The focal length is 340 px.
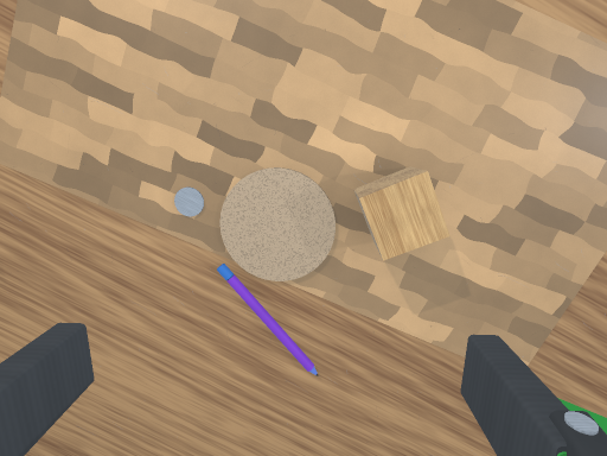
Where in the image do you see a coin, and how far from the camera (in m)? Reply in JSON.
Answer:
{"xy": [189, 201], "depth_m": 0.291}

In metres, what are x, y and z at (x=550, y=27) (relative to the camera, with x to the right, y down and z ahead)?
(0.177, -0.143, 0.247)

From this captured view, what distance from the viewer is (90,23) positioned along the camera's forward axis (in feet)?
0.867

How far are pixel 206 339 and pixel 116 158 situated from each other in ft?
0.588

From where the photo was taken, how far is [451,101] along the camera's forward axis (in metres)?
0.262

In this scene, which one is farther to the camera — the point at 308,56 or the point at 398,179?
the point at 308,56

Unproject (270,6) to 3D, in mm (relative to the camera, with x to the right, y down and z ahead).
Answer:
(-24, -163, 254)

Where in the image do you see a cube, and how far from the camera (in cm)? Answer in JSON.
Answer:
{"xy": [402, 211], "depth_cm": 23.6}

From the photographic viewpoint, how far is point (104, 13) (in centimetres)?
26.2

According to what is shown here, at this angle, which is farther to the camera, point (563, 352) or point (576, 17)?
point (563, 352)

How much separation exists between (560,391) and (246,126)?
0.366 meters

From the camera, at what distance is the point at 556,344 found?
0.305m

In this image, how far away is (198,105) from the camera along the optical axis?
274 mm

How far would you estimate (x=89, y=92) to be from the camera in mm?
276

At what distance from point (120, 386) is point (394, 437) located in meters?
0.277

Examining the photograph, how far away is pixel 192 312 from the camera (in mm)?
319

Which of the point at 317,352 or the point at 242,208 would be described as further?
the point at 317,352

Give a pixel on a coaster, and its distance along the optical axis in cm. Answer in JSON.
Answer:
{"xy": [278, 225], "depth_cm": 28.9}

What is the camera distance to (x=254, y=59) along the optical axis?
263 mm

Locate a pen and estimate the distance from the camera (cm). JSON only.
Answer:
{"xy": [267, 318], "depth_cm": 30.7}

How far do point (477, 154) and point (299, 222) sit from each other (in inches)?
5.93
